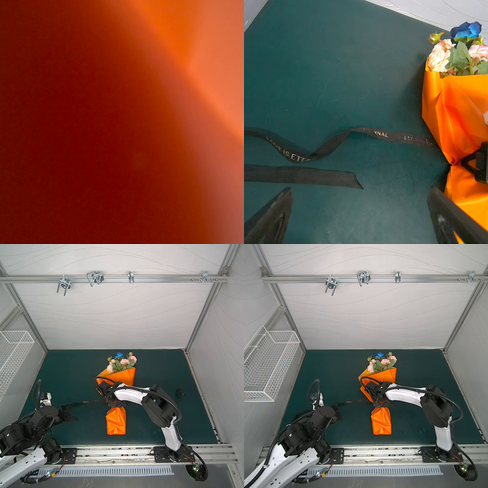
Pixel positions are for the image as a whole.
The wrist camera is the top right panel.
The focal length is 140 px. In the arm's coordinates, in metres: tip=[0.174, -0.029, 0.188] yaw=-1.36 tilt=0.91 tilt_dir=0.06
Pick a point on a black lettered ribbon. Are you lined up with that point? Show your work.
Black lettered ribbon: pixel (275, 173)
Where the gripper would land if lowered vertically: (338, 190)
Offset right in the image ≈ -0.113 m
Offset up in the image ≈ 0.027 m
Image right, in the arm's axes = (cos(yaw), sin(yaw)) = (cos(-1.36), sin(-1.36)) = (0.209, -0.978)
Image up, in the arm's axes = (-sin(yaw), cos(yaw)) = (0.978, 0.209)
Move = offset right · image right + offset up · image up = -0.113 · (0.209, -0.978) + 0.027 · (0.978, 0.209) = (0.003, 0.116) m
Goal = tip + move = (0.174, -0.029) + (0.003, 0.116) = (0.177, 0.087) m
Length of the move = √(0.003² + 0.116²) = 0.116 m
Lined up (within 0.02 m)? 0.116 ≥ 0.02, so no
